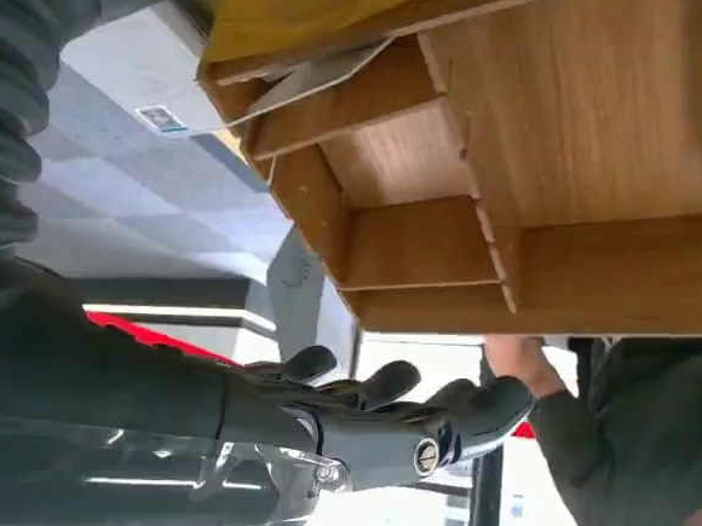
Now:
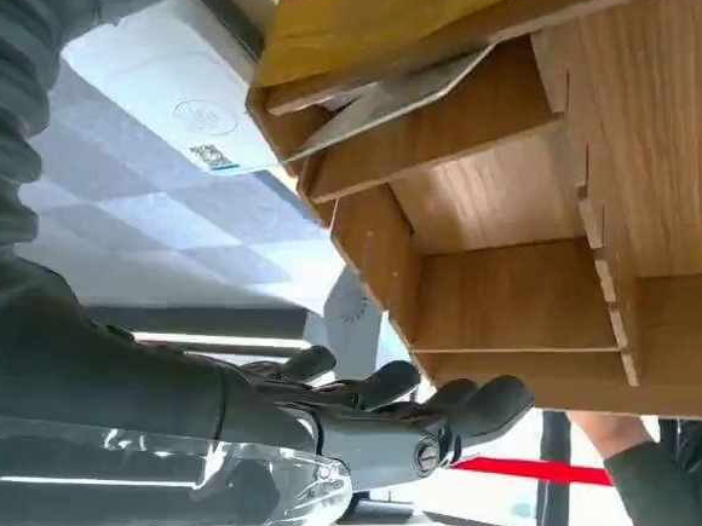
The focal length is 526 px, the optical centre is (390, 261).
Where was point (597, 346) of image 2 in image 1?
[483, 279]
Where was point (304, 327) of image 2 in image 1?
[247, 295]
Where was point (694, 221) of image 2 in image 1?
[560, 181]
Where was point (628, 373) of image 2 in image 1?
[508, 301]
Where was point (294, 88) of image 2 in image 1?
[237, 64]
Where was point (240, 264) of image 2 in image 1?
[181, 233]
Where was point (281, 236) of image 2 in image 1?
[223, 205]
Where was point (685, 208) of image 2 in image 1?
[553, 170]
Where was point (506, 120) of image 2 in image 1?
[405, 96]
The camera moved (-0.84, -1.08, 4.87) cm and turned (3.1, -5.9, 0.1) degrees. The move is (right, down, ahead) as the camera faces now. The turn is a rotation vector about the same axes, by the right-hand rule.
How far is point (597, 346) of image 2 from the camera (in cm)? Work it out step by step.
Same point in image 1: (483, 279)
Lens distortion: small
With the camera's turn undone = (483, 279) rotated by (-3.1, 5.9, -0.1) degrees = (541, 308)
Shift in x = 541 - 597 = -56 px
Pixels from centre = 541 - 390 = 151 px
Depth = (focal length * move right - pixels from centre * move ahead) / shift = (526 * (-0.84) - 151 * 4.87) / (-56) = (-441.84 - 735.37) / (-56) = -1177.21 / (-56) = 21.0 cm
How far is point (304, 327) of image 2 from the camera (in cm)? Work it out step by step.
Same point in image 1: (247, 295)
Lens distortion: small
With the camera's turn undone = (247, 295) rotated by (-3.1, 5.9, -0.1) degrees = (303, 323)
Shift in y = 323 - 327 = -4 px, too small to triangulate
Depth by eye ~ 297.6 cm
